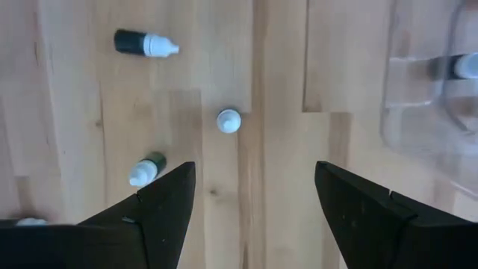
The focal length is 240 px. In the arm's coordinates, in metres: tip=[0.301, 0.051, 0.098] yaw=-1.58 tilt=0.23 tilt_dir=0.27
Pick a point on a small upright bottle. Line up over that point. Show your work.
Small upright bottle: at (228, 120)
Going straight down, the gripper lands at: (257, 136)
Offset right in the image ≈ -0.020 m
Offset up in the image ≈ 0.018 m
Image right, in the arm's axes = (cos(yaw), sin(yaw)) = (cos(-1.58), sin(-1.58)) = (-0.009, -1.000)
Image up, in the arm's axes = (-sin(yaw), cos(yaw)) = (1.000, -0.009)
Move = offset right × image right + offset up × image up = -0.020 × (-0.009, -1.000) + 0.018 × (1.000, -0.009) = (0.018, 0.020) m
Target = tip + move = (0.301, 0.051) + (0.018, 0.020) = (0.319, 0.071) m
Length of the move = √(0.018² + 0.020²) = 0.027 m
Already lined up (within 0.02 m)? 0.027 ≥ 0.02, so no
